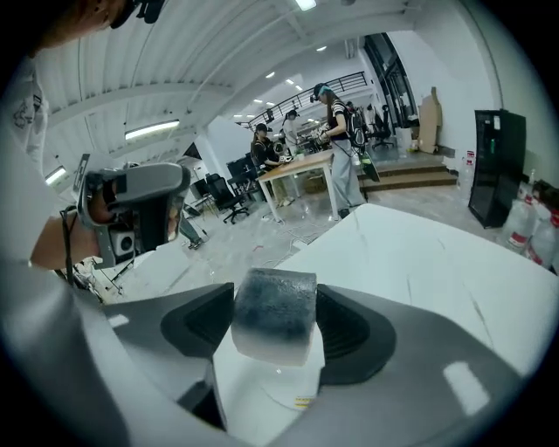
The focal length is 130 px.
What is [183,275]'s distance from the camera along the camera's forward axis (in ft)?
6.048

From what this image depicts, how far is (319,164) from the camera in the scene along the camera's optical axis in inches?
50.58

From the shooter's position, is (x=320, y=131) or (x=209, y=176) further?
(x=209, y=176)

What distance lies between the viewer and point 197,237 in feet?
9.045

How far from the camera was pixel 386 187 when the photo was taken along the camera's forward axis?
5.532 ft

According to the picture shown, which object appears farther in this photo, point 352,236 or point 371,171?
point 371,171

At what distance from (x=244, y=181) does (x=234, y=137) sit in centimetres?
222.3

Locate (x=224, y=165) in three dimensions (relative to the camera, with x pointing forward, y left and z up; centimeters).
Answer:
(399.8, 174.8, 183.7)

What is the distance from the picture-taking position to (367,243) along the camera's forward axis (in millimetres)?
257

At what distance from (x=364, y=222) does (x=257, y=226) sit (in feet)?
7.016

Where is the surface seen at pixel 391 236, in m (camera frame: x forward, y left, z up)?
(0.239, -0.255, -0.034)

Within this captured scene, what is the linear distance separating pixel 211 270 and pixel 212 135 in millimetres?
4101

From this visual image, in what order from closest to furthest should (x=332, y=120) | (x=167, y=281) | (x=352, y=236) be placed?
1. (x=352, y=236)
2. (x=332, y=120)
3. (x=167, y=281)

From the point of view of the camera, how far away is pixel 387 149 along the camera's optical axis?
2.640 meters

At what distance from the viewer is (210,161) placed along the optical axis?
12.835 ft

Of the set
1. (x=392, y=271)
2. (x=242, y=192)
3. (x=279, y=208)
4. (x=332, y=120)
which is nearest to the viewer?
(x=392, y=271)

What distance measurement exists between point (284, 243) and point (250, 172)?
2.204 m

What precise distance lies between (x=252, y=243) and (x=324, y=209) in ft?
3.906

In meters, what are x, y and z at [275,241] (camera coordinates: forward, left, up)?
(1.752, 0.021, -0.273)

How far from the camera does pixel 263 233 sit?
6.742ft

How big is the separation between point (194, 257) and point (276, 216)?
5.789 feet

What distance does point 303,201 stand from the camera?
2.528 meters

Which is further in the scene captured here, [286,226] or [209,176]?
[209,176]
